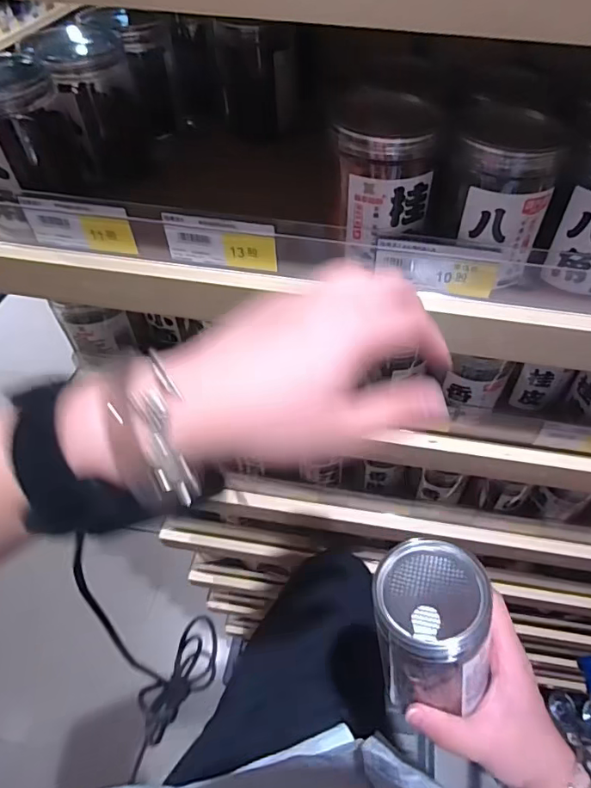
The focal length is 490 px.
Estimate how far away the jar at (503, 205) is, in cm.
31.5
